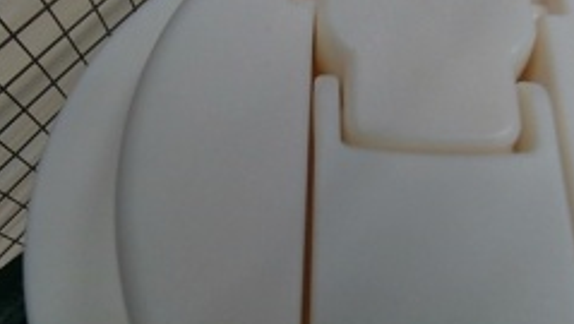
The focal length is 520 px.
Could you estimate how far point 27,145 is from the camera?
0.861 ft

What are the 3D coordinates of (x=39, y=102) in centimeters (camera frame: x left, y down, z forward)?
(12.3, -3.0, 27.2)

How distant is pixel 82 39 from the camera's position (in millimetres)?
285

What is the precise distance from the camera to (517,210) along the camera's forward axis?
2.05 inches

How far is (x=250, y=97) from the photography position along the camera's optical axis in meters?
0.06

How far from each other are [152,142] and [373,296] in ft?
0.10

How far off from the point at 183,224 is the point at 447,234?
0.03 meters

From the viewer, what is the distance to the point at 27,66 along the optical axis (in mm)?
272

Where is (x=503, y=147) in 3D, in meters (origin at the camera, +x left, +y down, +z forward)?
(-0.024, -0.002, 0.056)

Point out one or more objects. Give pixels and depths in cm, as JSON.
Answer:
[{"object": "lid", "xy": [421, 212], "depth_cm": 5.3}]

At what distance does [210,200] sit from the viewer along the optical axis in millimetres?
56

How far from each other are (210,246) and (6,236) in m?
0.22

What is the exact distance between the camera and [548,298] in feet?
0.16

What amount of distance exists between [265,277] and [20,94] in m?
0.26

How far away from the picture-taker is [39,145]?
26.3 cm
